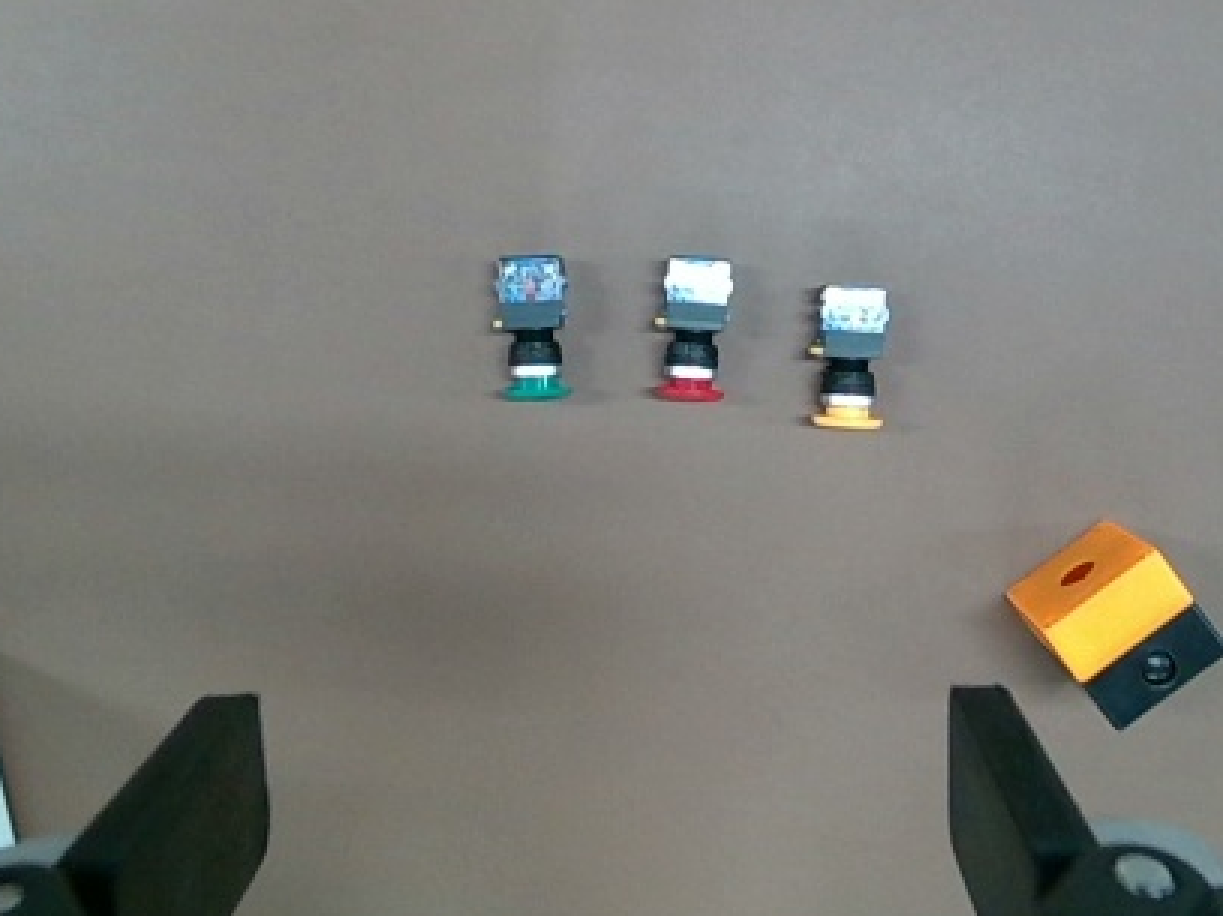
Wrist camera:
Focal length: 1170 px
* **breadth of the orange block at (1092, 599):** 0.071 metres
